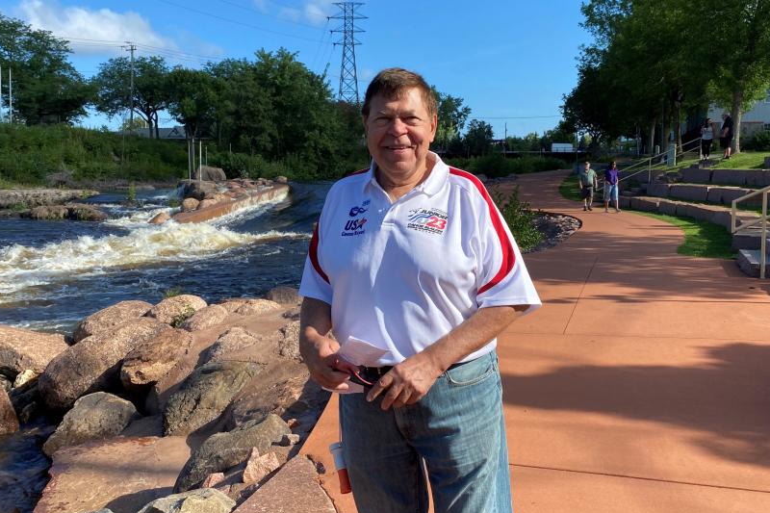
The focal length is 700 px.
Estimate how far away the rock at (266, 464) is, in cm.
392.0
